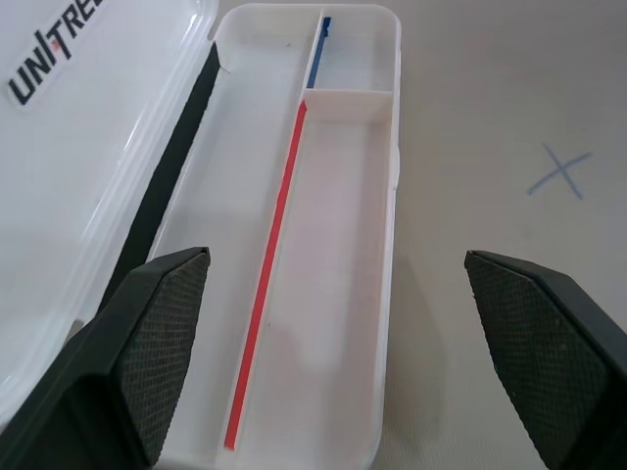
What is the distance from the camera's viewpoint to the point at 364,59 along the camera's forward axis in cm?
18.7

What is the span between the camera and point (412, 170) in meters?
0.153

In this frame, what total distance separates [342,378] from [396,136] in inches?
3.73

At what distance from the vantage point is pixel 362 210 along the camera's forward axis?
5.85 inches

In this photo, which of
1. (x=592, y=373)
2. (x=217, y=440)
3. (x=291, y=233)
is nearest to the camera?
(x=592, y=373)

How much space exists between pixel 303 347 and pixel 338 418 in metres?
0.024

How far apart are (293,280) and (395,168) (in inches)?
2.28

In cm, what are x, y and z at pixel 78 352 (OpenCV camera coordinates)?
(-3.6, 1.8, 5.8)

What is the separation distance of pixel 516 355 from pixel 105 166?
131 mm

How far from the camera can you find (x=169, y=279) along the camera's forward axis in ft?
0.247

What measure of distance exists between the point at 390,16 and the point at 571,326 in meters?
0.173

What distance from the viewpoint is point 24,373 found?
0.348 feet

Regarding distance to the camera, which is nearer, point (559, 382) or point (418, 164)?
point (559, 382)

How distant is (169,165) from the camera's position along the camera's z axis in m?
0.159

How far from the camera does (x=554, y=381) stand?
68 mm

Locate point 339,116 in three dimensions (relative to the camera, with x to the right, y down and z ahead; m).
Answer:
(0.011, -0.053, 0.169)

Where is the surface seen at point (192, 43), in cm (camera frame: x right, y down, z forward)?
(-5.2, -8.3, 16.5)

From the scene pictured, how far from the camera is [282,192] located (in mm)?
155

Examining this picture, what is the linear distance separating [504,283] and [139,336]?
0.074 m

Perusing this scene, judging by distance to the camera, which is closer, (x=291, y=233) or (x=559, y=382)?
(x=559, y=382)

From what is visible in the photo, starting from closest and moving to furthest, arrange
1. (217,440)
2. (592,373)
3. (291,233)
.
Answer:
(592,373) < (217,440) < (291,233)

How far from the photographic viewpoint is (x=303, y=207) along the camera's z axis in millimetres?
151

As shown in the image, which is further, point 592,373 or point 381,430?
point 381,430
